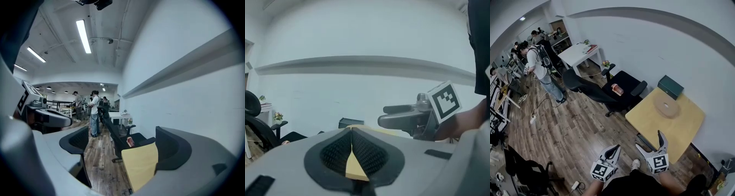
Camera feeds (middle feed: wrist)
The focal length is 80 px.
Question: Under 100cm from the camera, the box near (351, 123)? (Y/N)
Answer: Y

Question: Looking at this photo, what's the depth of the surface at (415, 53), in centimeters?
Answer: 76.4

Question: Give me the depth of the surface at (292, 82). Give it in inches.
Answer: 35.2

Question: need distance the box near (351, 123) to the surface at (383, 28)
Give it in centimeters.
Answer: 109.2

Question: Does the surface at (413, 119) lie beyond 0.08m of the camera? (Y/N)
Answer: Y

